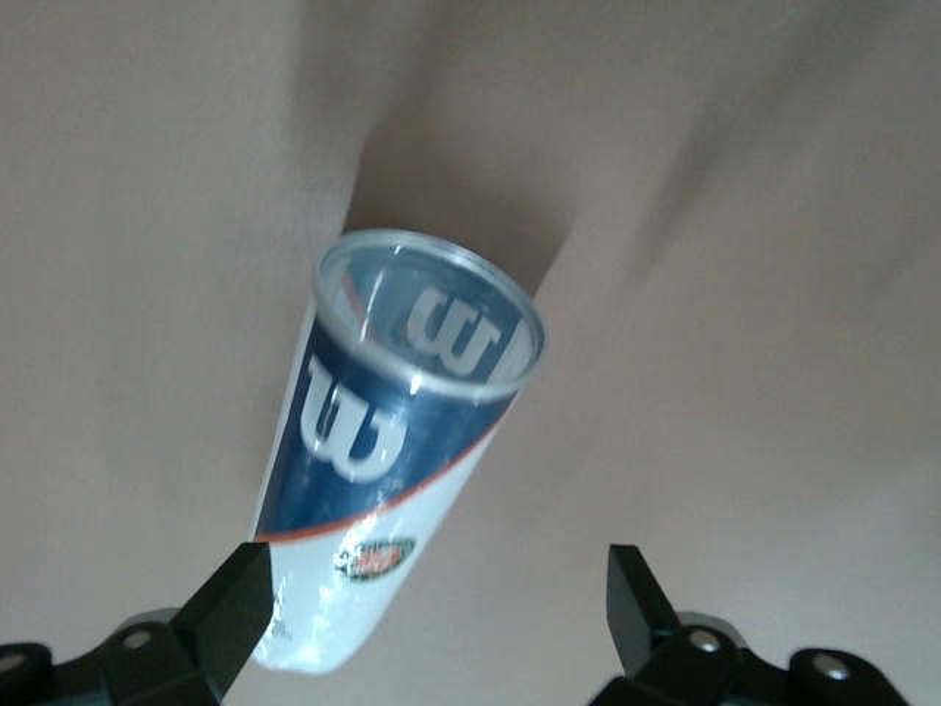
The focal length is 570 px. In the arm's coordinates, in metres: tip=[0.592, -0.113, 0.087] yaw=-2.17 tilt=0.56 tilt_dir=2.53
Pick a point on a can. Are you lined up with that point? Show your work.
Can: pixel (422, 341)
Where the gripper would land: (443, 496)
Offset right in the picture: about -0.011 m
Offset up in the picture: about 0.018 m
Picture right, in the arm's axes = (cos(yaw), sin(yaw)) = (cos(-2.17), sin(-2.17)) = (-0.564, -0.826)
Picture up, in the arm's axes = (-sin(yaw), cos(yaw)) = (0.826, -0.564)
Move = offset right * picture right + offset up * picture up = -0.011 * (-0.564, -0.826) + 0.018 * (0.826, -0.564) = (0.021, -0.001) m
New position = tip + move = (0.592, -0.113) + (0.021, -0.001) = (0.613, -0.114) m
Distance to move = sqrt(0.021^2 + (-0.001)^2) = 0.021 m
Lined up (within 0.02 m)? 0.021 >= 0.02, so no
